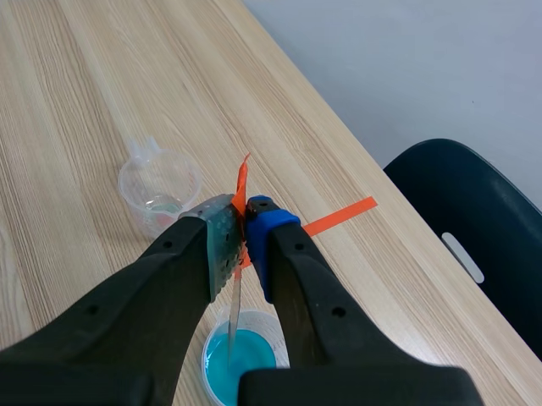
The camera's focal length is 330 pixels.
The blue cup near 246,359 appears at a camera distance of thirty-eight centimetres.
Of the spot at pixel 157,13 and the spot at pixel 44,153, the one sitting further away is the spot at pixel 157,13.
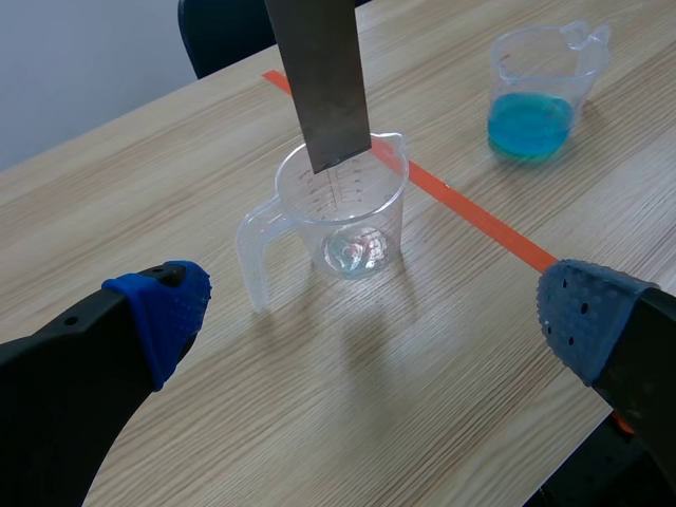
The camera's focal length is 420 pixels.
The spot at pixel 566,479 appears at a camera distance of twenty-five centimetres.
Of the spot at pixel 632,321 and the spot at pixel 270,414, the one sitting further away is the spot at pixel 270,414.
